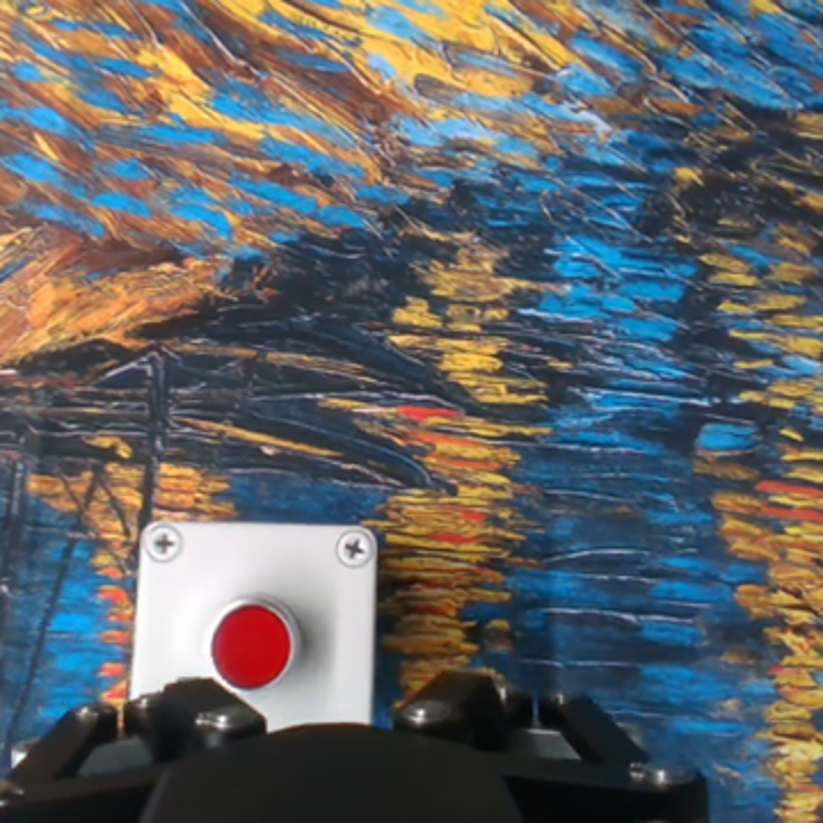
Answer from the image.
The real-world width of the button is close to 2.3 centimetres.
